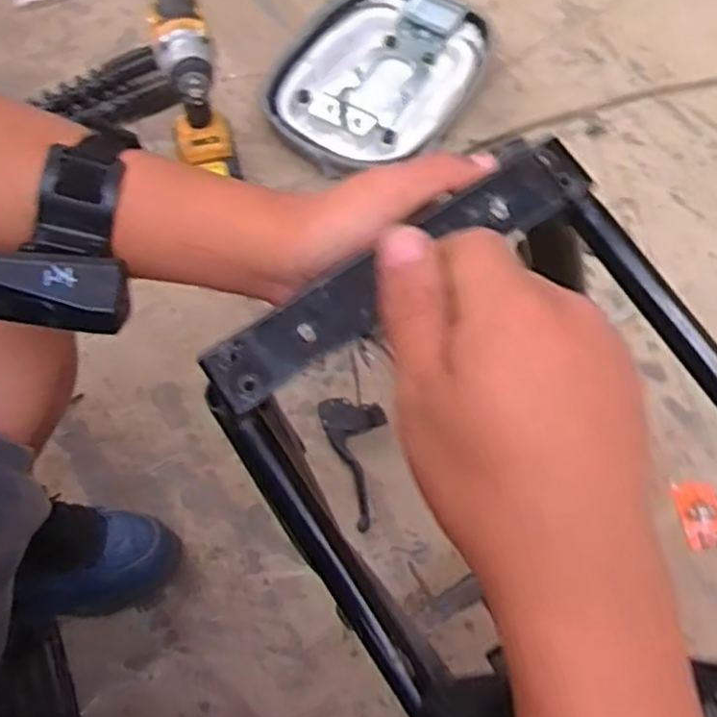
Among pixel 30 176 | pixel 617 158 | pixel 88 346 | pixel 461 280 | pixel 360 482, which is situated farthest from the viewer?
pixel 617 158

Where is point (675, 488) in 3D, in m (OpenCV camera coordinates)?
(0.373, 0.153, 0.849)

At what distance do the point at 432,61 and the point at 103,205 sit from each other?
0.898m

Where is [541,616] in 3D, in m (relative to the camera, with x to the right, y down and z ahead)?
(0.052, 0.073, 0.205)

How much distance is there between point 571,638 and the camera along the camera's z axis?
7.99 inches

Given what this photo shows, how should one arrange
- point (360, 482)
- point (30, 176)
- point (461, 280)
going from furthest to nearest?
1. point (360, 482)
2. point (30, 176)
3. point (461, 280)

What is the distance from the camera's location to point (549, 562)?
0.676ft

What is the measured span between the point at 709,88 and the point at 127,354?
0.957 meters

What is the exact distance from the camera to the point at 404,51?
1142 mm

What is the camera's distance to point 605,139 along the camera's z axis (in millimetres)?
1095

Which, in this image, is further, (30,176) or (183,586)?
(183,586)

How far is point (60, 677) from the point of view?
28.49 inches

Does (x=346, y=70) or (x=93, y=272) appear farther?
(x=346, y=70)

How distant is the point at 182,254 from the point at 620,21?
111.5 cm

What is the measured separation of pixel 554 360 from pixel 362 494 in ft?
2.057

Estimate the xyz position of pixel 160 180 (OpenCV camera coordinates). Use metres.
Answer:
(-0.099, -0.089, 0.367)

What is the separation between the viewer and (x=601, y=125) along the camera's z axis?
110.6 cm

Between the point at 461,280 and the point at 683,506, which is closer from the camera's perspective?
the point at 461,280

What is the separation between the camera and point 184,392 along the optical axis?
886 millimetres

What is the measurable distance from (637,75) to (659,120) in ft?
0.319

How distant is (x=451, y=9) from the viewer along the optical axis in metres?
1.159

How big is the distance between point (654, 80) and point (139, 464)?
3.138 ft

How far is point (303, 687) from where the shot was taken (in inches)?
28.97
